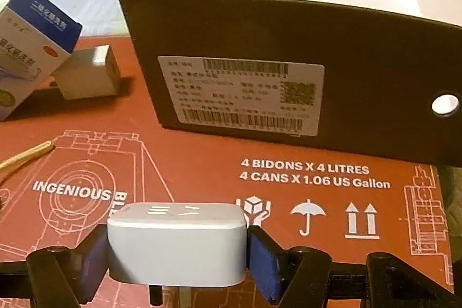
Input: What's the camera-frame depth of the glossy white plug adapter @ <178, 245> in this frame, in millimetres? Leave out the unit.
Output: 120
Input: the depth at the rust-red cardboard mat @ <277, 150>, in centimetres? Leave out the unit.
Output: 25.3
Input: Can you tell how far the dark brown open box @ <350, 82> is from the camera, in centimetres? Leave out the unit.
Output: 19.1
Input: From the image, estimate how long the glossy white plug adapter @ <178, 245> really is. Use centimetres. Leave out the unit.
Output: 4.8
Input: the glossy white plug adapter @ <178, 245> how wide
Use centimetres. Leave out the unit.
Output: 3.1
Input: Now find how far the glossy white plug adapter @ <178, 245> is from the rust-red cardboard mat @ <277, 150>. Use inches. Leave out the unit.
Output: 6.0
